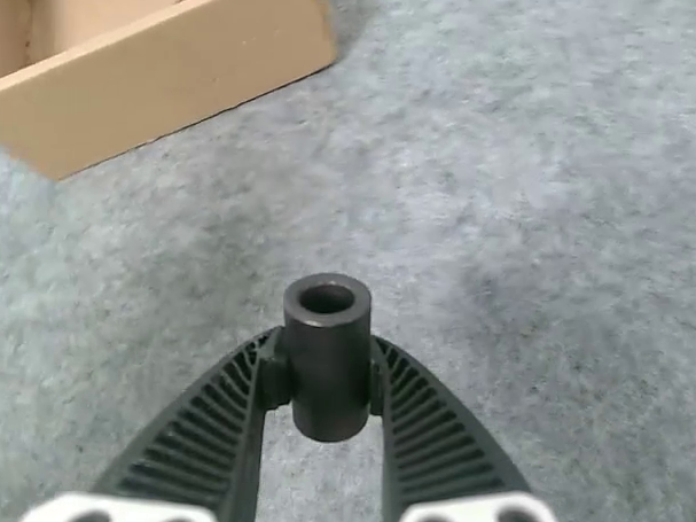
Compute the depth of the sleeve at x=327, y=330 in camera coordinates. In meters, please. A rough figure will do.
approx. 0.11 meters
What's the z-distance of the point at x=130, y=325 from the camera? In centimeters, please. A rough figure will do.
approx. 26 centimeters
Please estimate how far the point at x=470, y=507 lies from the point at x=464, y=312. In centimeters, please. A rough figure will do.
approx. 16 centimeters
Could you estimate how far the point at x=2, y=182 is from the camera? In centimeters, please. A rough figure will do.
approx. 31 centimeters
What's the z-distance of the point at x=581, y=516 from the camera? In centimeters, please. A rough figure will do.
approx. 20 centimeters
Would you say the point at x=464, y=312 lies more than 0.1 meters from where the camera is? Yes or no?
yes
